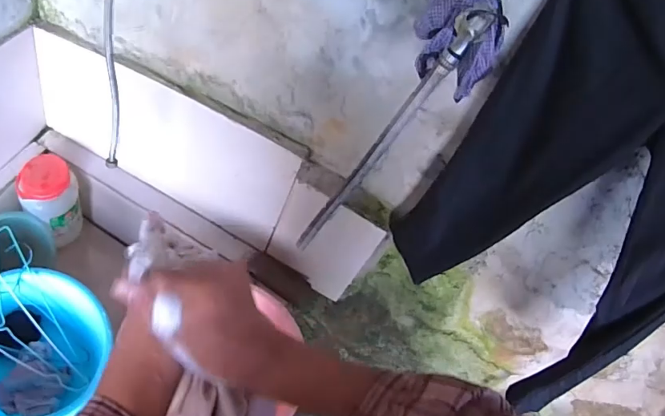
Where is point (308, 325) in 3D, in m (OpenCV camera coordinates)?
(-0.069, 0.363, 1.503)

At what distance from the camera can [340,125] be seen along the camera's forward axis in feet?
3.346

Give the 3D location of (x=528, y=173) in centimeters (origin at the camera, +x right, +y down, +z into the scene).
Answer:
(33.7, -6.4, 79.5)

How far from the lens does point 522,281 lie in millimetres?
1024

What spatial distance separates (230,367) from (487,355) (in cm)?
103.4

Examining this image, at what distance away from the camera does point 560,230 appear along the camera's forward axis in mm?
918

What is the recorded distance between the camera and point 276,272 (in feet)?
4.304

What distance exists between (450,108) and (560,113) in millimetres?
217

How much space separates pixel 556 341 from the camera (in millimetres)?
1049

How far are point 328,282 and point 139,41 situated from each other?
0.759m

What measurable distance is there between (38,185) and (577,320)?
54.82 inches

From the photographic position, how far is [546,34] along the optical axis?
0.686 metres

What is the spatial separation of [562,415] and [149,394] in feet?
4.045

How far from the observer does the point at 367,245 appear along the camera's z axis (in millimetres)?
1126

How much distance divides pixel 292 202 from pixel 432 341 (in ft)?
1.738

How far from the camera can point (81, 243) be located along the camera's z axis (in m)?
1.399

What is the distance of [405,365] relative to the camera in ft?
4.543

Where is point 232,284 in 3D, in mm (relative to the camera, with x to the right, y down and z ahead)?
(-70, 53, 337)
